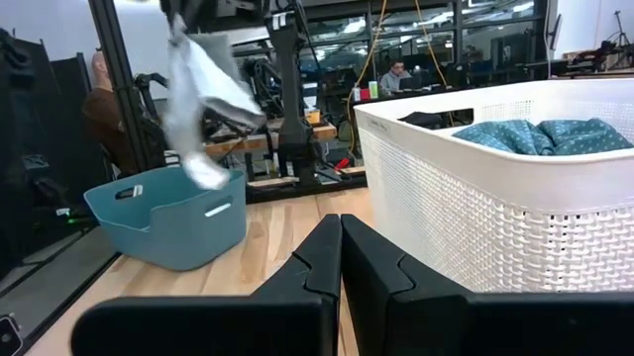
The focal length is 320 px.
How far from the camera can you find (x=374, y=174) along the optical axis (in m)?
0.39

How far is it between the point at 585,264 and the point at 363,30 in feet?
13.40

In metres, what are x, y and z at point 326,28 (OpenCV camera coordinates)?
(0.119, -1.783, 3.797)

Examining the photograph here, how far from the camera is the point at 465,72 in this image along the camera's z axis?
3.84 meters

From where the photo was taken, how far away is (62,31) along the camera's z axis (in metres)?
2.65

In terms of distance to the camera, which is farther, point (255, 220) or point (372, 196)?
point (255, 220)

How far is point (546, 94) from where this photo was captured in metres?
0.46

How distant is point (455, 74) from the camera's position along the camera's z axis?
3863 millimetres

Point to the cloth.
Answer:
(198, 99)

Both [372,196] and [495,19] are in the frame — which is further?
[495,19]

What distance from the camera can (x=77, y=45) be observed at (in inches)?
107.14

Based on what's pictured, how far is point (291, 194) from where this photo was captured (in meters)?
0.76

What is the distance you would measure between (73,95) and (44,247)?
2.45 meters

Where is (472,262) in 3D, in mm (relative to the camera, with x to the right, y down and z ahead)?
(95, 51, 195)

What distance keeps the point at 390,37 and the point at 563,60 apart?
1812 mm

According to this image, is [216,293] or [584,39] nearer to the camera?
[216,293]

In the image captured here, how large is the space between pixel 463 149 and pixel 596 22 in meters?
4.32

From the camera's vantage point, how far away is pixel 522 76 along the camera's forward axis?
12.141 feet
